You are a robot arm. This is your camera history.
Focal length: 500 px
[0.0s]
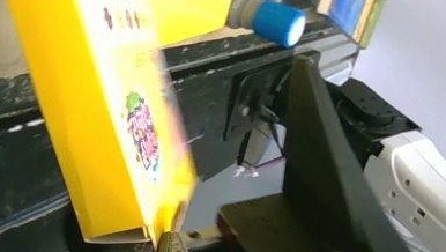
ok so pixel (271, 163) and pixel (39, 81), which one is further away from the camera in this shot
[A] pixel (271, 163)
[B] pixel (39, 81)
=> A
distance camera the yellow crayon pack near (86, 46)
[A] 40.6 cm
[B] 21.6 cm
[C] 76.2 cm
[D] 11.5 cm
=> D
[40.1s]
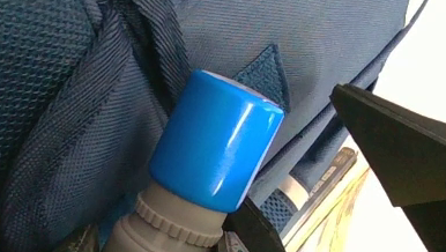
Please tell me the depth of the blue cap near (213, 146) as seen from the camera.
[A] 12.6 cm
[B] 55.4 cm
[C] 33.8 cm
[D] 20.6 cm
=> A
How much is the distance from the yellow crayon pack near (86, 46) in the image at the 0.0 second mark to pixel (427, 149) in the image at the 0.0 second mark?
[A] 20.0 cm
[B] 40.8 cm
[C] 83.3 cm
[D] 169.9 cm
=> B
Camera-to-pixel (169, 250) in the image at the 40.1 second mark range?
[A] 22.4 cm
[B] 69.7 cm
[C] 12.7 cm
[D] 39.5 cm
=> C
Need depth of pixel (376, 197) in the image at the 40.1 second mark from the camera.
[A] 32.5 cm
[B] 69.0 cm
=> B
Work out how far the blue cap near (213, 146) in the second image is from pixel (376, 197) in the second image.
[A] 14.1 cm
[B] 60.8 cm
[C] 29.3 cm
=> B
